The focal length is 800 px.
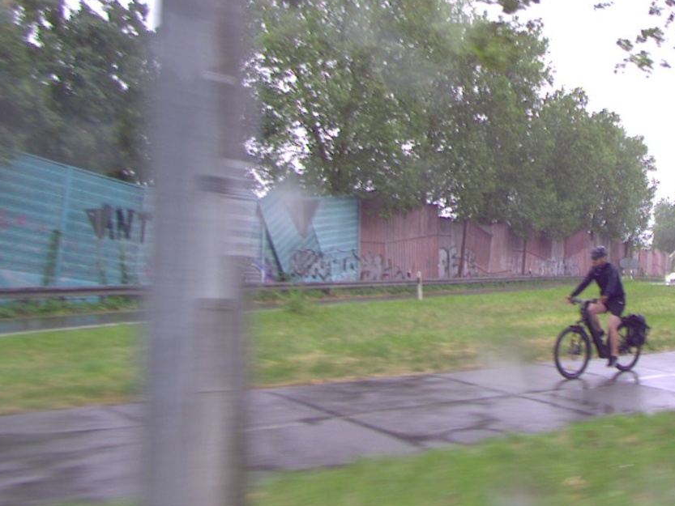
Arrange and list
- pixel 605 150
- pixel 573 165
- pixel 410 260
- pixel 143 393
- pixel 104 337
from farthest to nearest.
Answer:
pixel 605 150
pixel 573 165
pixel 410 260
pixel 104 337
pixel 143 393

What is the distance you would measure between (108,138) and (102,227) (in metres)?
7.29

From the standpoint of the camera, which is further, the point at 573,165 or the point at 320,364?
the point at 573,165

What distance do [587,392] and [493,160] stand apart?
4138 cm

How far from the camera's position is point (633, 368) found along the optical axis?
433 inches

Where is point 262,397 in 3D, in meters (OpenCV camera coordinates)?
(-0.78, 1.53, 9.15)

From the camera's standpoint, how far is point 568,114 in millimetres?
62978

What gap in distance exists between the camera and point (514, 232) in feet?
198

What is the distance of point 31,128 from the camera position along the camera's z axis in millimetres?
29237

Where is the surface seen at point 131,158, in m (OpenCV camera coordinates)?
(-9.87, -4.49, 42.66)

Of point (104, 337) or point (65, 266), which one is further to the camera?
point (65, 266)

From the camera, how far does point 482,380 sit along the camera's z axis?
1025 centimetres

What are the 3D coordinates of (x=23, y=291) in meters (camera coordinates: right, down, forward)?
(-8.68, 1.06, 24.98)

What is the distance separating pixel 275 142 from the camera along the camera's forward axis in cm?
3647

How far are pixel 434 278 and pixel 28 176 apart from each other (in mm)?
25131

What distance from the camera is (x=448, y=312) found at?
2489cm

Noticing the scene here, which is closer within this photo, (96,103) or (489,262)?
(96,103)

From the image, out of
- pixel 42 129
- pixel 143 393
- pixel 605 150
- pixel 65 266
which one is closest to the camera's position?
pixel 143 393

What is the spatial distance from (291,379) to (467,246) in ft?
142

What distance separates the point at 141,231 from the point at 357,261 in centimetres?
1402

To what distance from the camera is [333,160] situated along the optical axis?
4170 centimetres

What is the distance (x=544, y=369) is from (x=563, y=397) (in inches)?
87.6

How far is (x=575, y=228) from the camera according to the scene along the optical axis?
231 feet
